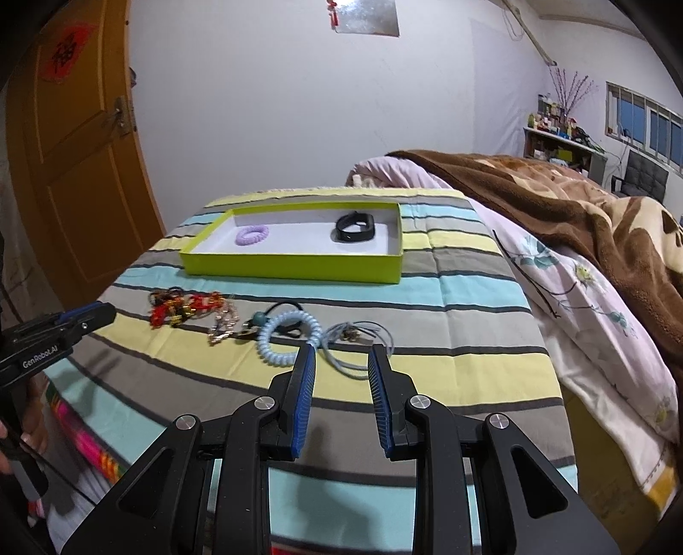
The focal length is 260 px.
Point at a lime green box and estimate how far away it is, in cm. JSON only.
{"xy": [302, 226], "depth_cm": 39.2}
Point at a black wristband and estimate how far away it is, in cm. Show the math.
Position in the image: (359, 218)
Endpoints: (335, 228), (374, 225)
Span in the image = √((374 - 335)² + (228 - 225)²) = 39 px
Actual span ≈ 5.4 cm
Depth = focal length · actual span / span in the image = 260 · 5.4 / 39 = 36.0 cm
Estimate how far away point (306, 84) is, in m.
1.059
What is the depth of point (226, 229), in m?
0.402
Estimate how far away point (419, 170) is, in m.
0.637
